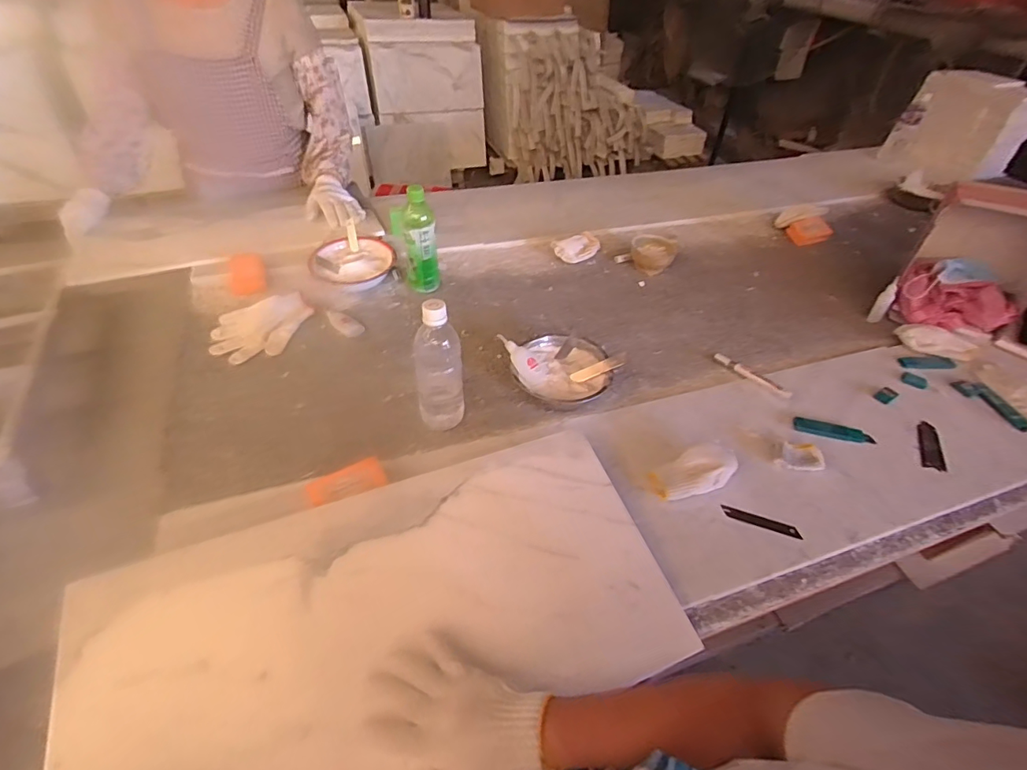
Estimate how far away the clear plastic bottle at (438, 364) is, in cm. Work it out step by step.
Opposite edges: (432, 297), (442, 431)
Actual size ≈ 18.9 cm
Size in the image = sqrt((442 - 432)^2 + (431 - 297)^2) = 134 px
Focal length ≈ 490 px
Distance = focal length * actual size / size in the image = 490 * 18.9 / 134 = 69.1 cm
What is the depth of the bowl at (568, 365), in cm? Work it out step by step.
Opposite edges: (511, 372), (613, 372)
Actual size ≈ 16.7 cm
Size in the image = 613 - 511 = 102 px
Distance = focal length * actual size / size in the image = 490 * 16.7 / 102 = 80.2 cm
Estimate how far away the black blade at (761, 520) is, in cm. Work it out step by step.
Opposite edges: (721, 510), (801, 535)
Actual size ≈ 11.1 cm
Size in the image = sqrt((801 - 721)^2 + (535 - 510)^2) = 84 px
Distance = focal length * actual size / size in the image = 490 * 11.1 / 84 = 64.8 cm
